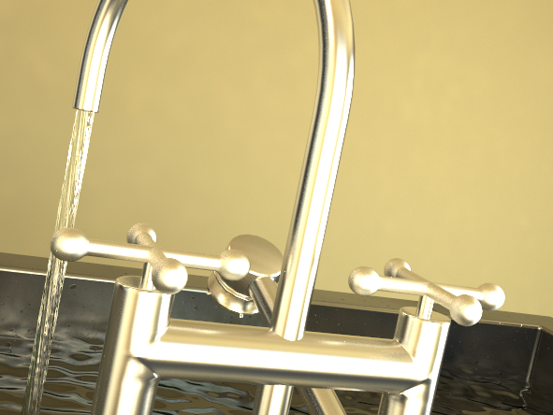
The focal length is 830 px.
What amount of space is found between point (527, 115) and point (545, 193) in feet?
1.48

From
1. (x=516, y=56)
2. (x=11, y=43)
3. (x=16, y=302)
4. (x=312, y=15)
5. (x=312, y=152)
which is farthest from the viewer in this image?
(x=516, y=56)

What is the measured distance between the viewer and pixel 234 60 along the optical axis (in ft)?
12.5

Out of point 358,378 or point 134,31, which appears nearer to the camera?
point 358,378

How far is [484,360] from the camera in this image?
1.62 meters

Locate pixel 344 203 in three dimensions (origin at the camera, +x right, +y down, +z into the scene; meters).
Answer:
(0.34, -0.02, 4.09)

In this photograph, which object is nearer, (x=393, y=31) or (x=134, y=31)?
(x=134, y=31)

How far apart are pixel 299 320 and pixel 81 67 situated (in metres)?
0.27

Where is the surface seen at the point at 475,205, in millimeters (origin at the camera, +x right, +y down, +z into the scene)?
(1051, -12, 4327)

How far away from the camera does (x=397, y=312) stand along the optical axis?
1541 millimetres

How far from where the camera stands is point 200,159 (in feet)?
12.6

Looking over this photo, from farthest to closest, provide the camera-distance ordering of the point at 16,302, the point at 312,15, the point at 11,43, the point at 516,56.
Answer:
the point at 516,56 → the point at 312,15 → the point at 11,43 → the point at 16,302

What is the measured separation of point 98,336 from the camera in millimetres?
1376

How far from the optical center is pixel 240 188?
391 centimetres

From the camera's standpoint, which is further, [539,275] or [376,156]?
[539,275]

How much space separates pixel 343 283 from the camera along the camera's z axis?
417cm

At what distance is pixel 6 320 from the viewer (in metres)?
1.33

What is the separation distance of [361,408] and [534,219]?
11.2 ft

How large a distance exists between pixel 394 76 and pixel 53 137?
1636 mm

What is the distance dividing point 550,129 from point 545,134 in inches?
1.7

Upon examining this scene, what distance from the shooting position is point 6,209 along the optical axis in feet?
11.9

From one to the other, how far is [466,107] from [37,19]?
2114mm

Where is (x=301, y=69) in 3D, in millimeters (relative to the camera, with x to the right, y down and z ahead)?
(120, -653, 3903)
